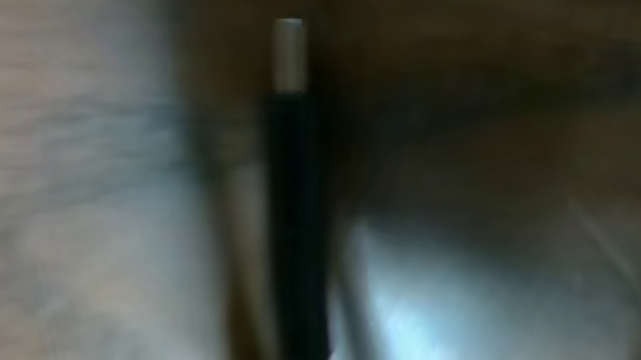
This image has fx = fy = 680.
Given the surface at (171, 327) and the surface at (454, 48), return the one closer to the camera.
That would be the surface at (454, 48).

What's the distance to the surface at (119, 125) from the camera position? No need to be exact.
I'd say 8 cm.

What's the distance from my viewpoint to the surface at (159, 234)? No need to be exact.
Looks like 9 cm.

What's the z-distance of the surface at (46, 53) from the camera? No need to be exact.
About 8 cm from the camera.

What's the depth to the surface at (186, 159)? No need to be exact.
Around 8 cm.

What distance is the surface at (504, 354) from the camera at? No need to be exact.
It's about 9 cm away.

